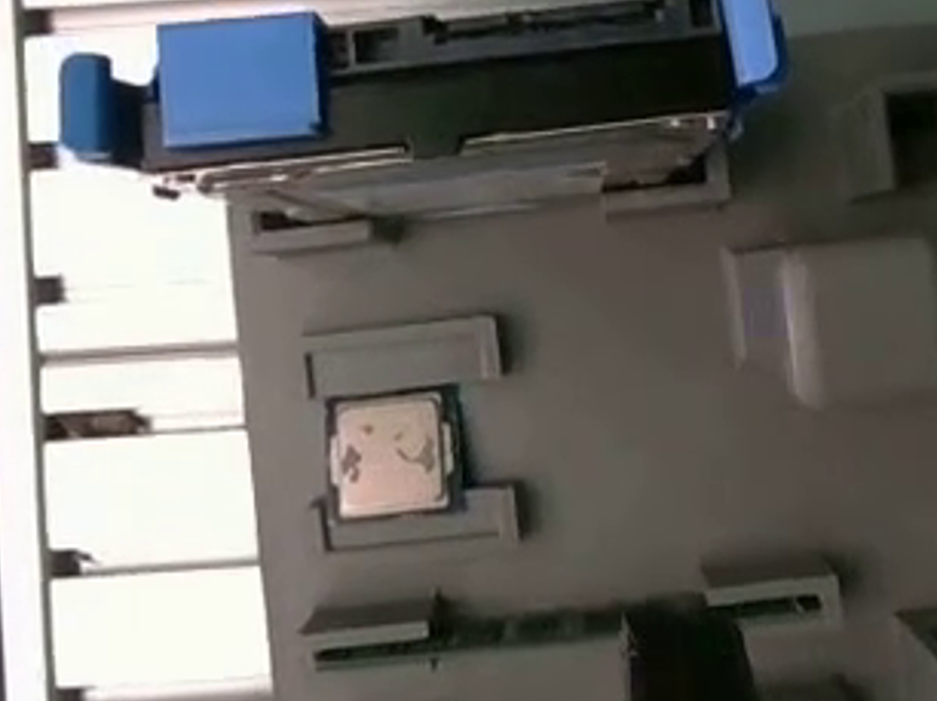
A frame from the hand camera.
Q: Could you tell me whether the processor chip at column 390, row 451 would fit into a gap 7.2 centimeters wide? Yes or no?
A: Yes.
